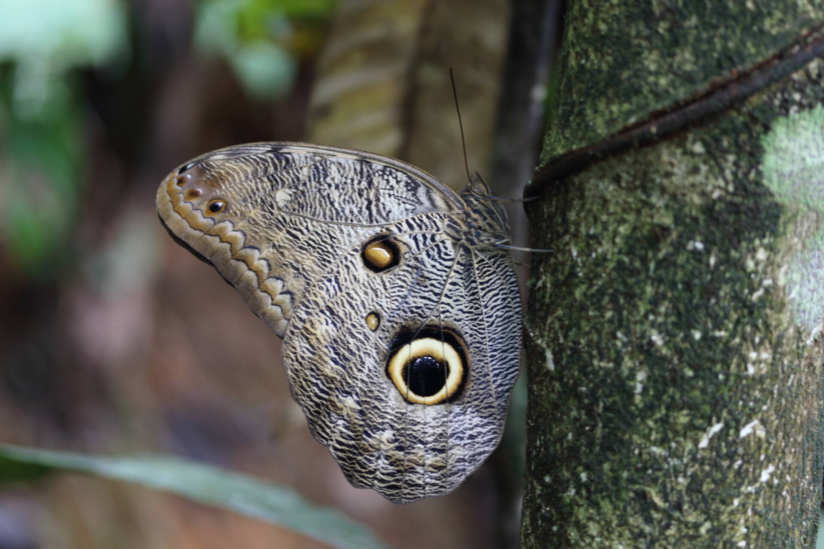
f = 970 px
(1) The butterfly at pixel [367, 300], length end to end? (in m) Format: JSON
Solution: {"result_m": 0.089}
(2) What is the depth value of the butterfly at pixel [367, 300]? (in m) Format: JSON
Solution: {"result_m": 0.217}
